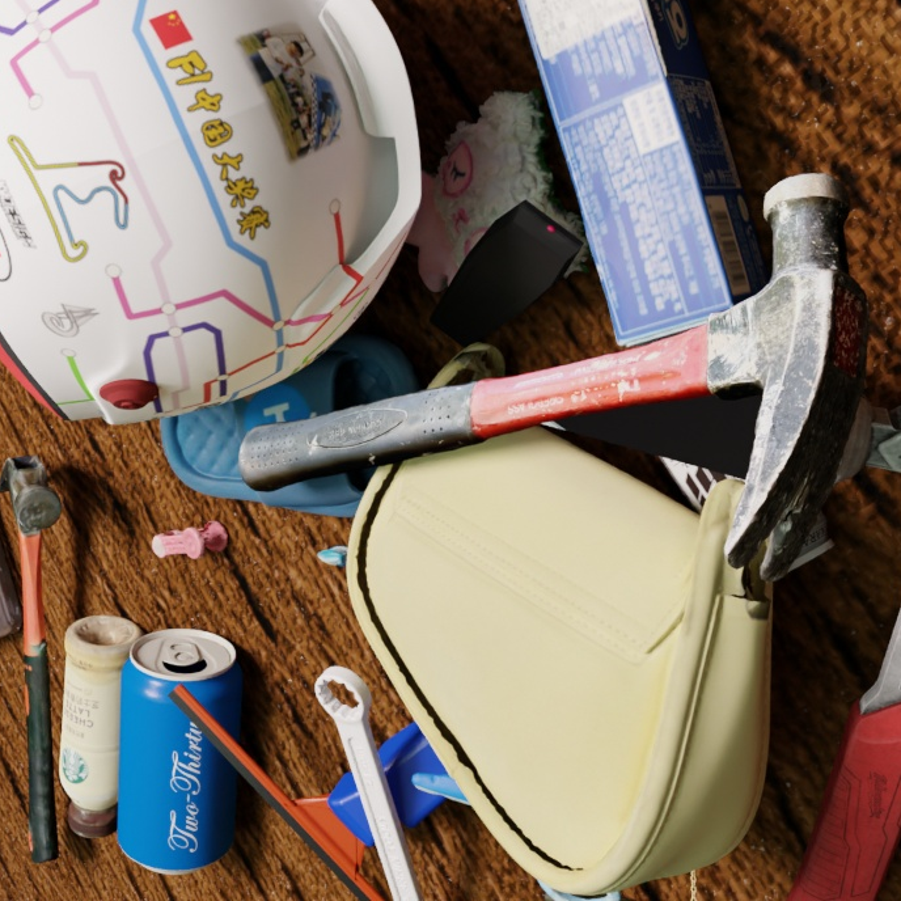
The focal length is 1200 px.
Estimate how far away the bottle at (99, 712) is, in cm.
87.3
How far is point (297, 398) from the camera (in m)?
0.670
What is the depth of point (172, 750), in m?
0.756
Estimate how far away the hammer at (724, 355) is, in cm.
52.7
